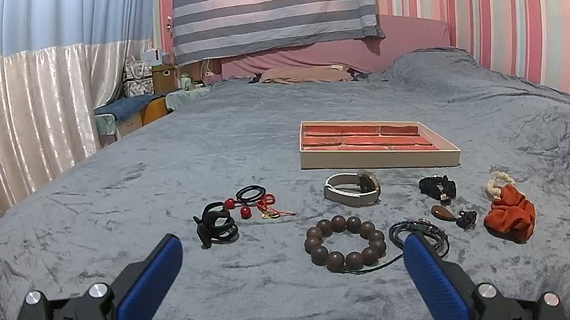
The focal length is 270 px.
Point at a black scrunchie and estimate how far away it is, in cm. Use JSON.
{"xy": [439, 188], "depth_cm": 40.4}
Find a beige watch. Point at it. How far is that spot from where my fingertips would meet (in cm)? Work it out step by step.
Where the fingertips would meet: at (291, 225), depth ~ 13.1 cm
Beige watch: at (369, 188), depth ~ 38.7 cm
Ahead = object depth - fingertip depth = 38.7 - 13.1 = 25.6 cm
Right of the fingertips ~ 11.6 cm
Down from the fingertips ~ 1.5 cm
Straight-line distance = sqrt(ahead**2 + right**2 + down**2) = sqrt(25.6**2 + 11.6**2 + 1.5**2) = 28.1 cm
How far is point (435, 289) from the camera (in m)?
0.08
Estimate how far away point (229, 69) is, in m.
2.15
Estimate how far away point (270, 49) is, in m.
2.08
